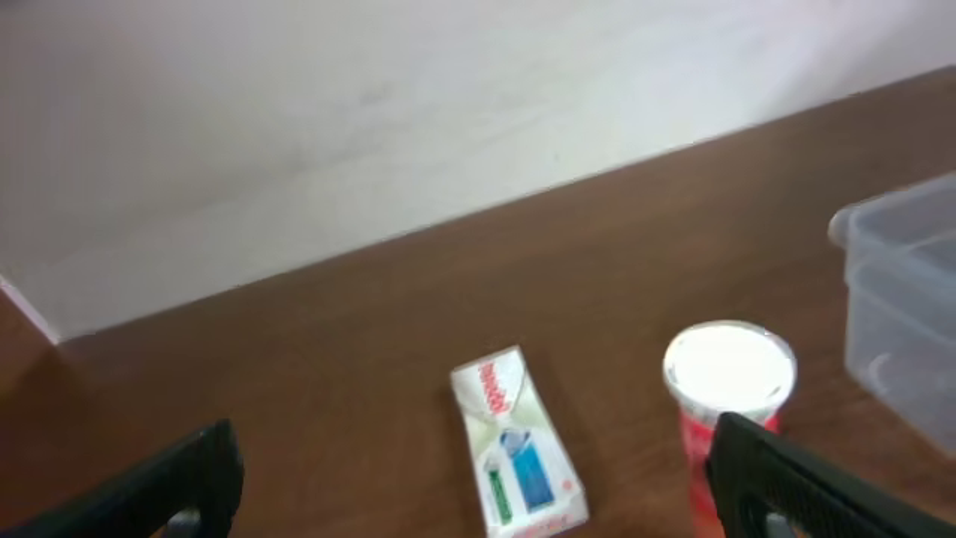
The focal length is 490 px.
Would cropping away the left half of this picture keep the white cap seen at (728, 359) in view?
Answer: Yes.
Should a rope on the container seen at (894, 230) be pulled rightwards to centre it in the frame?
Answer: No.
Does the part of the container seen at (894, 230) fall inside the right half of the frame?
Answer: Yes.
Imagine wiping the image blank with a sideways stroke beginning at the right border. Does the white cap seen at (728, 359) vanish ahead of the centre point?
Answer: Yes.
